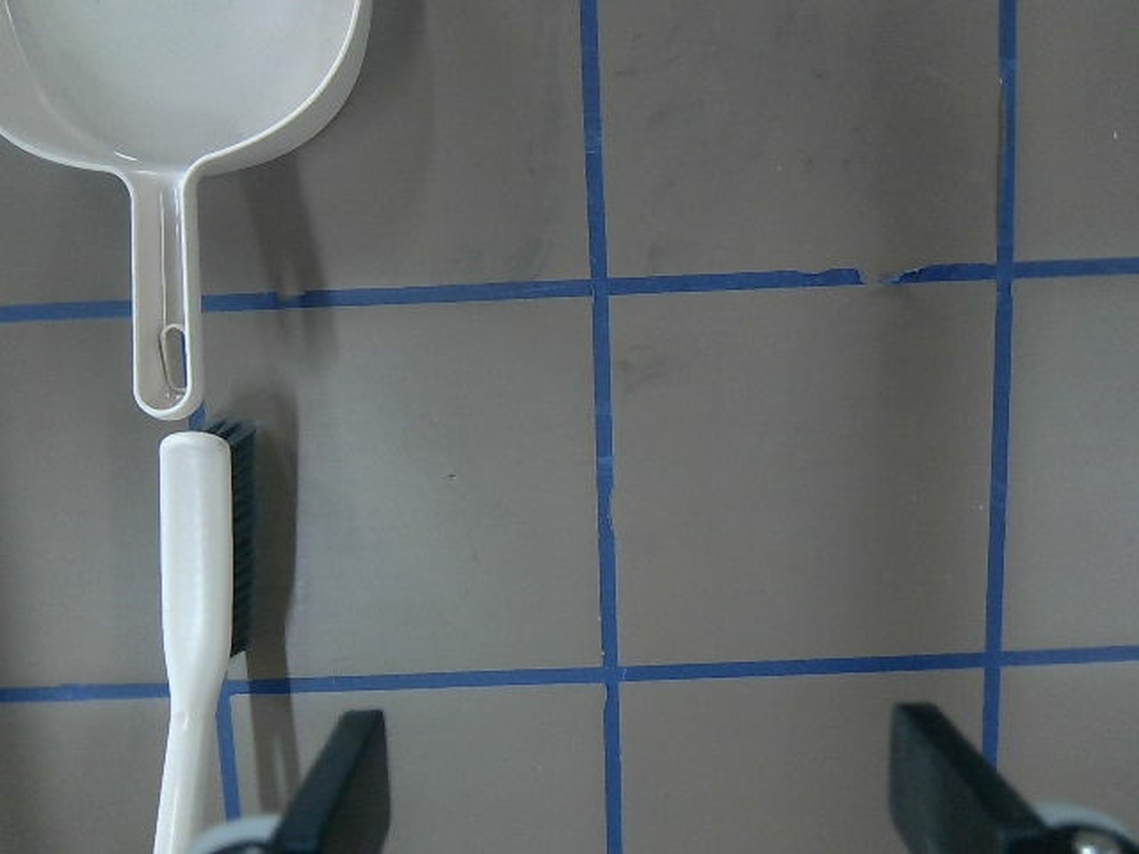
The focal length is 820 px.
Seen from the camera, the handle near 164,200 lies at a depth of 0.418m.
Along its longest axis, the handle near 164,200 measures 0.128m.
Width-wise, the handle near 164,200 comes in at 0.035m.
